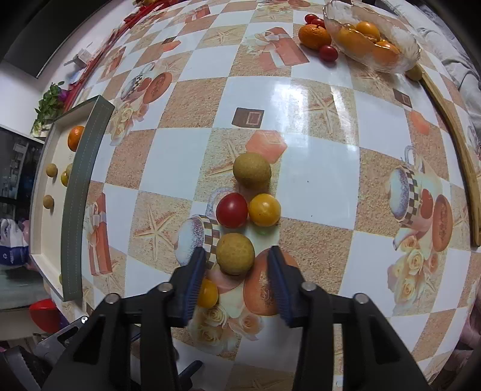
Considering only width, is the red cherry tomato located at 231,210 too wide to pass between fingers opened to 5 centimeters?
[A] Yes
[B] No
=> [B]
The spot occupied by the tan longan located at 235,253 is where the red cherry tomato located at 231,210 needs to end up; what move in the camera's left/right, up/down and forward/back directions gets it there?
[A] right: 0.2 centimeters, down: 2.6 centimeters and back: 0.9 centimeters
[B] right: 0.2 centimeters, up: 2.6 centimeters and back: 0.9 centimeters
=> [A]
